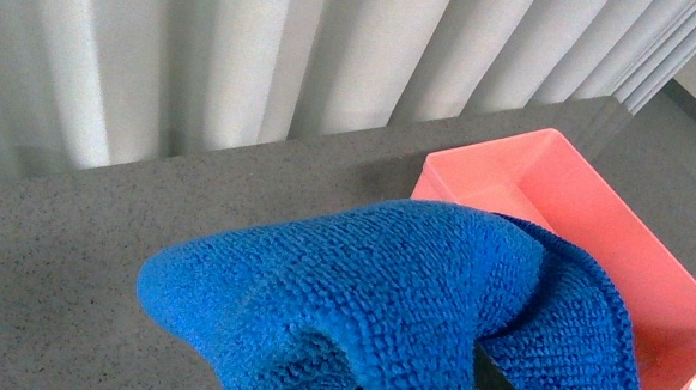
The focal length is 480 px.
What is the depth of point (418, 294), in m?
0.07
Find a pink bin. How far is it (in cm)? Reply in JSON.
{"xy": [532, 176], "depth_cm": 70.4}
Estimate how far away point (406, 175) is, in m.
0.66
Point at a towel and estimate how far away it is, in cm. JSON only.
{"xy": [374, 298], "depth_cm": 7.3}
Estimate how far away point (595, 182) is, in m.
0.63
